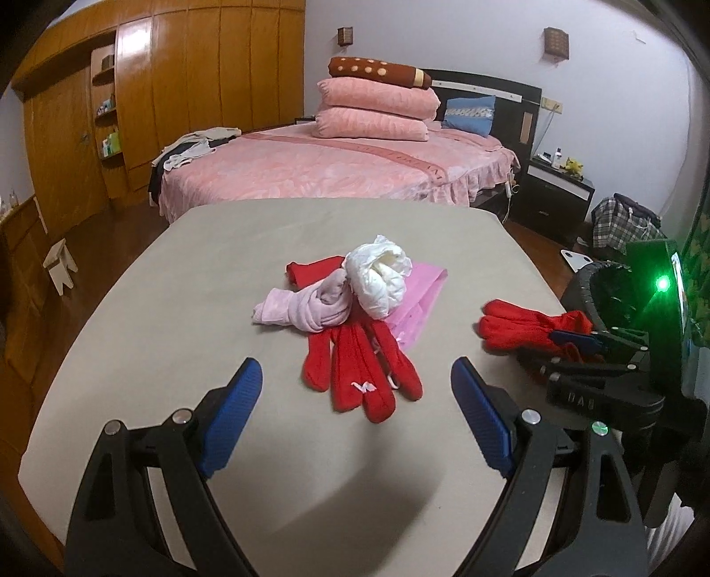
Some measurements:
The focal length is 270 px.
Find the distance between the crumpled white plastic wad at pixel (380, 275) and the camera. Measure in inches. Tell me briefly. It's about 7.6 inches away.
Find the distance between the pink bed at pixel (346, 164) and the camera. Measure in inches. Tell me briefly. It's about 32.4 inches away.
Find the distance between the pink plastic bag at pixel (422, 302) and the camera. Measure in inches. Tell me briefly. It's about 9.0 inches away.
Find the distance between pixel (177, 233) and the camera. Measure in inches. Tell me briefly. It's about 14.4 inches away.
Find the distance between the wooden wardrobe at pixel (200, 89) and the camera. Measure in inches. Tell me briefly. It's about 75.2 inches away.
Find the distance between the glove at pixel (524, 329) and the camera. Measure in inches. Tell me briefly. It's about 8.4 inches away.
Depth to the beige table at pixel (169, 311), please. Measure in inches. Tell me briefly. Maybe 9.2 inches.
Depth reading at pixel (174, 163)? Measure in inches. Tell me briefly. It's roughly 39.9 inches from the lens.
